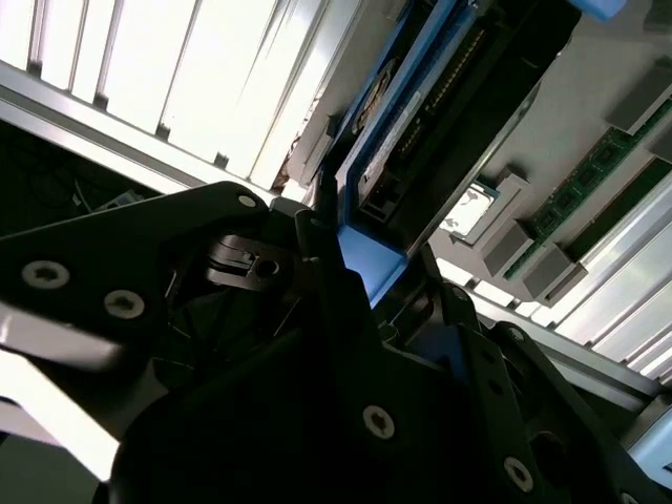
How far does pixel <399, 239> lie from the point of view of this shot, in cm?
13.0
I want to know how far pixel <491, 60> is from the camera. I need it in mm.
111
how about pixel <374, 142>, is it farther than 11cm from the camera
yes
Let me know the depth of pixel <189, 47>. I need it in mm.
237
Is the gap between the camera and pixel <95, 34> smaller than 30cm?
yes
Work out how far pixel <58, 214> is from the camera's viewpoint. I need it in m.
1.235
